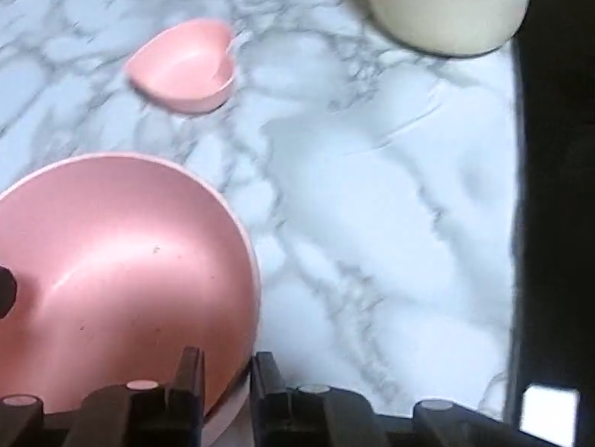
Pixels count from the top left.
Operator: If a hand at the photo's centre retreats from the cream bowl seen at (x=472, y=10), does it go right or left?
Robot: left
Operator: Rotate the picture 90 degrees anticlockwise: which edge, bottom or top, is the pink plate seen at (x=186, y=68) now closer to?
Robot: bottom
